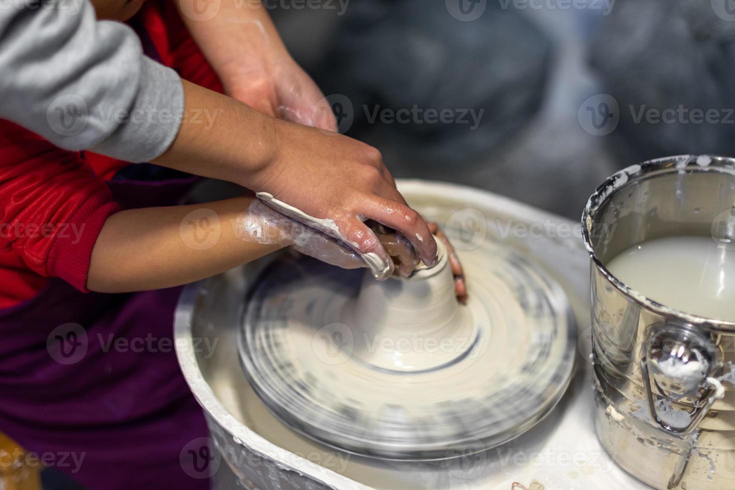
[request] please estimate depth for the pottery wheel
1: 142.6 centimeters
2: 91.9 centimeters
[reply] 2: 91.9 centimeters
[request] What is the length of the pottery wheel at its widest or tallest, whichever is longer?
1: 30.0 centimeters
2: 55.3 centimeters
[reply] 1: 30.0 centimeters
